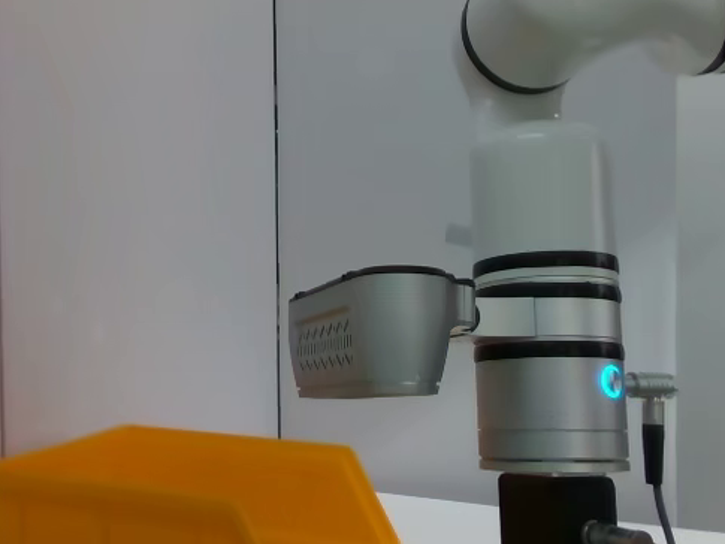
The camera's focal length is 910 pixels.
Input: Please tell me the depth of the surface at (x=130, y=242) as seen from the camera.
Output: Close to 0.733 meters.
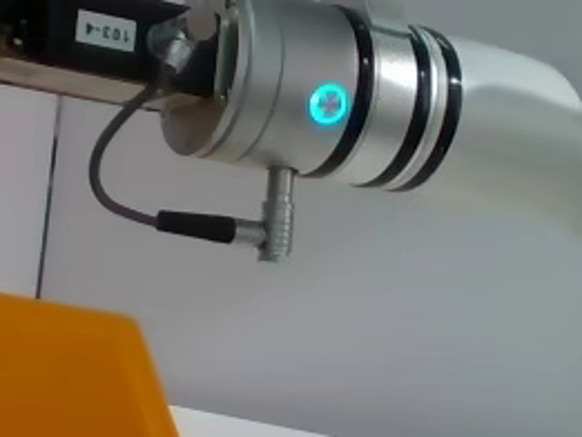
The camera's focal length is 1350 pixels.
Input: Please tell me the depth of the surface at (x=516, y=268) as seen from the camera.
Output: Close to 0.885 meters.
